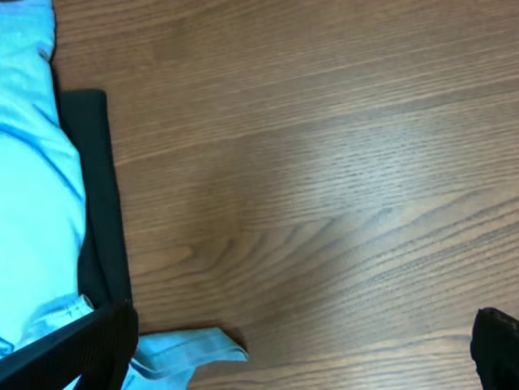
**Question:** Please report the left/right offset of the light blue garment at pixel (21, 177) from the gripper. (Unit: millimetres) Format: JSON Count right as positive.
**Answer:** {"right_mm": -249}

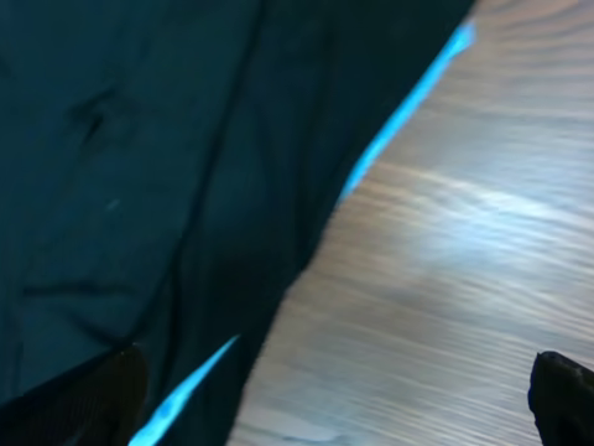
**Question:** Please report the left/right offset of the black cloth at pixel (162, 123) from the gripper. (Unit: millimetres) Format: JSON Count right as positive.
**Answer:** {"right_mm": -101}

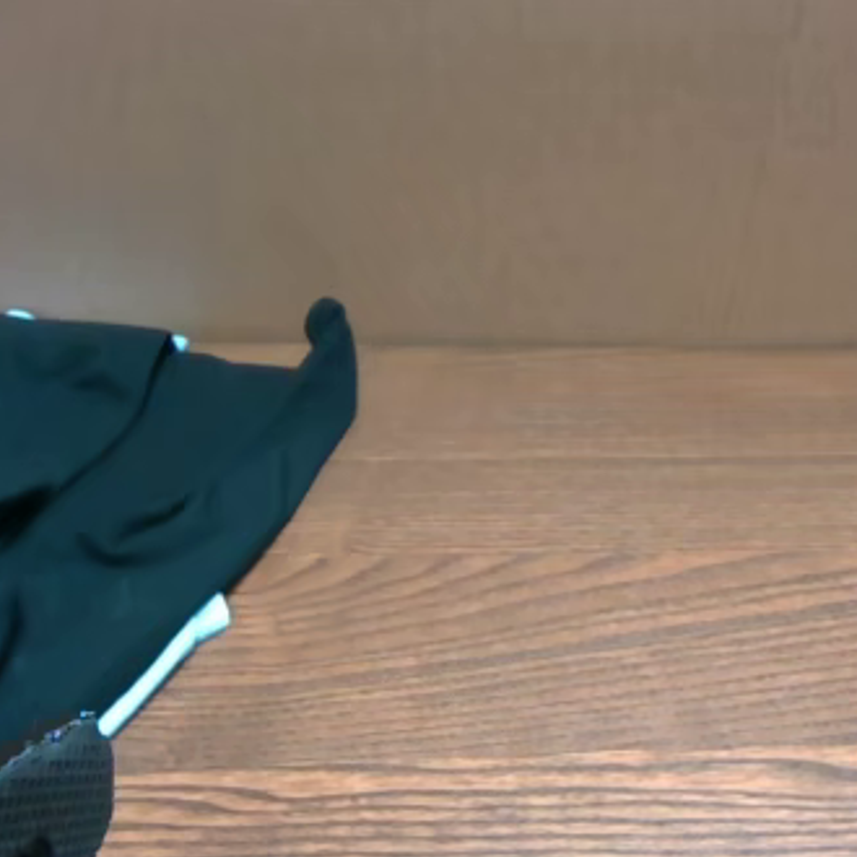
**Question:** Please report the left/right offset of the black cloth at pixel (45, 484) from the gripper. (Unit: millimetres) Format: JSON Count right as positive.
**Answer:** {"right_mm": -223}

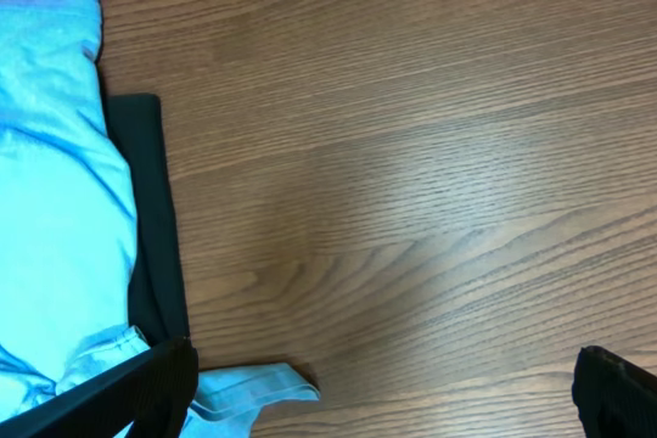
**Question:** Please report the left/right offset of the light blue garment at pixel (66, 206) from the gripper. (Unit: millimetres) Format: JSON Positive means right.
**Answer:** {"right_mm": -248}

